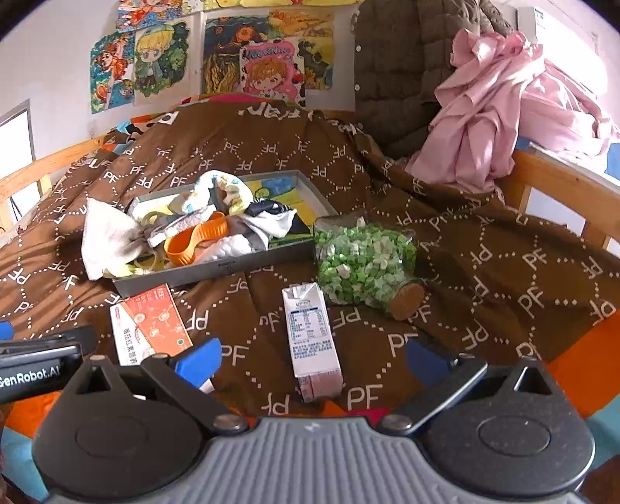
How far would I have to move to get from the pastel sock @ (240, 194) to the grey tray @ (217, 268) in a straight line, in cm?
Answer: Somewhere around 10.6 centimetres.
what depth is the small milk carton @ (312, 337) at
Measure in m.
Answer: Close to 0.254 metres.
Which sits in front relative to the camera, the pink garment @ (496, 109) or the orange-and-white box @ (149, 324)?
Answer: The orange-and-white box is closest.
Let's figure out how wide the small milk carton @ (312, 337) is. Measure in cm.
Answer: Just about 3.9 centimetres.
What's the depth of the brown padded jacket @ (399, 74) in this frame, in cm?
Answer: Its depth is about 64.0 centimetres.
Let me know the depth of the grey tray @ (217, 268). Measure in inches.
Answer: Depth: 14.7 inches.
